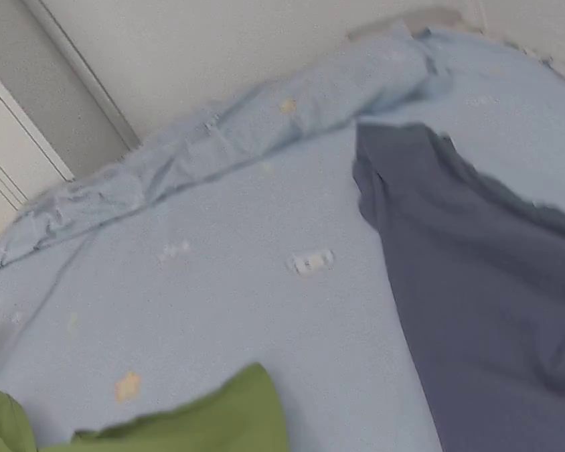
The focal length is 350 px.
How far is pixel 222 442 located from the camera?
0.219 meters

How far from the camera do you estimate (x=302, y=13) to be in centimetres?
144.9

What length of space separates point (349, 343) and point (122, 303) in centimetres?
32.5

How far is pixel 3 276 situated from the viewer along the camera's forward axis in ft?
2.742

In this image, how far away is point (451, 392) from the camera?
0.212m

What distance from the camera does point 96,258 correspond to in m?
0.613

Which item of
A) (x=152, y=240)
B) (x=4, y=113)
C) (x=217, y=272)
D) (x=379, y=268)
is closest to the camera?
(x=379, y=268)

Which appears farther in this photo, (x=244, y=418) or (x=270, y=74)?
(x=270, y=74)

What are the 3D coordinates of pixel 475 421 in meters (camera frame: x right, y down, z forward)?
(0.125, 0.106, 0.186)

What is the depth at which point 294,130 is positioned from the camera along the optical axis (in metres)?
0.666

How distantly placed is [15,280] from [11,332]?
0.310 meters

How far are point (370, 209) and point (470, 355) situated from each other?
0.209 m

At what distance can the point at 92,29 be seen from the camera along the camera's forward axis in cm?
144.3

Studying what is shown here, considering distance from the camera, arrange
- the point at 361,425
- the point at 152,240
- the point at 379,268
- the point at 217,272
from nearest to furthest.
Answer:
the point at 361,425, the point at 379,268, the point at 217,272, the point at 152,240

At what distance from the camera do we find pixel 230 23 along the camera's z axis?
1477 millimetres

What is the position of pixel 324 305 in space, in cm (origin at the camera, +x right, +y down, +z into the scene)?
(4.1, 7.2, 32.9)

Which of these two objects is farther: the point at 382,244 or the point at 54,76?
the point at 54,76

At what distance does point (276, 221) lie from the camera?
0.479 metres

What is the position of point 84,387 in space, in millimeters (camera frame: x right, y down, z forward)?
(-228, 185, 329)

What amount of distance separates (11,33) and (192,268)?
1.560 meters

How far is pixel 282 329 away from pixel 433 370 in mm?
138

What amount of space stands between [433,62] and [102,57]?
150.4 cm

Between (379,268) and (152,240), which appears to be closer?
(379,268)
